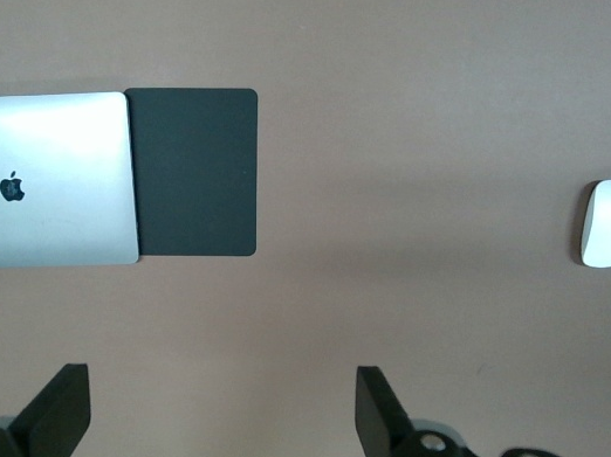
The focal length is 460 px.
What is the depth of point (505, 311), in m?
0.60
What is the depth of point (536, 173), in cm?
56.7
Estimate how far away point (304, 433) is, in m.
0.63
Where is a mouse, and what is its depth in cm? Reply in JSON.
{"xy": [601, 224], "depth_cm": 55.9}
